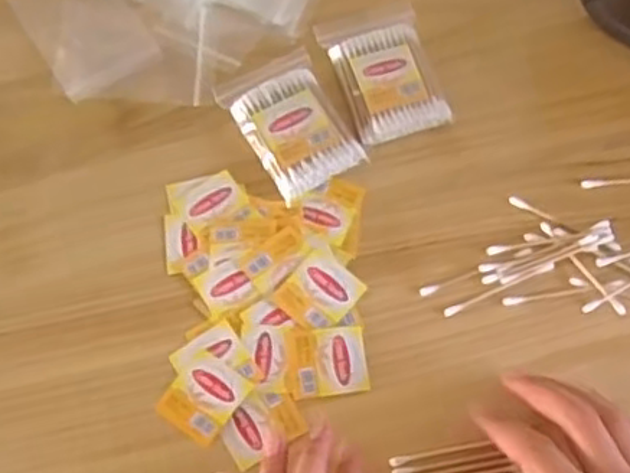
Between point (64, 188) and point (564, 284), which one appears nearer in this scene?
point (564, 284)

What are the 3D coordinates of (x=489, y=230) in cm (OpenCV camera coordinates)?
(10.6, -0.4, 51.7)

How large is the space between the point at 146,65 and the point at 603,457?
0.372 metres

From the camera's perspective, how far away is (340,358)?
19.20 inches

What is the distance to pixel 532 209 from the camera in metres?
0.517

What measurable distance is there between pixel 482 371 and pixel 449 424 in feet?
0.118

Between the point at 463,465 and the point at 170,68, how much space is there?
31.1cm

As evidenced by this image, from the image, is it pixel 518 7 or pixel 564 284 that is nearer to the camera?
pixel 564 284

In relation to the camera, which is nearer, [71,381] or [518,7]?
[71,381]

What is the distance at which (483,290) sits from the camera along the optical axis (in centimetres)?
49.8

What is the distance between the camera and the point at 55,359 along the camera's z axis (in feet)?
1.636

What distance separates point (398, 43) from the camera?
0.560m

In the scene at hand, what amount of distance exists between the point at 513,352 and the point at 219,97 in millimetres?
244

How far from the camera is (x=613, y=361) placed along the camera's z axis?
1.558ft

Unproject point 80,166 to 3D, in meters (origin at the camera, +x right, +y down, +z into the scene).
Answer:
(-0.145, -0.043, 0.554)

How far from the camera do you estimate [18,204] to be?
542mm

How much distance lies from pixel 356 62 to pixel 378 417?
0.740 ft

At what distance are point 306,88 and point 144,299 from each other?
162mm

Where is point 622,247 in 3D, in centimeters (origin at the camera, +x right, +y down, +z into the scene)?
(18.4, 0.6, 50.5)

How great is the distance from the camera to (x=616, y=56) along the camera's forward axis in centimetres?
55.8

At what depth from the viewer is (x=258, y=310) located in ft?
1.646
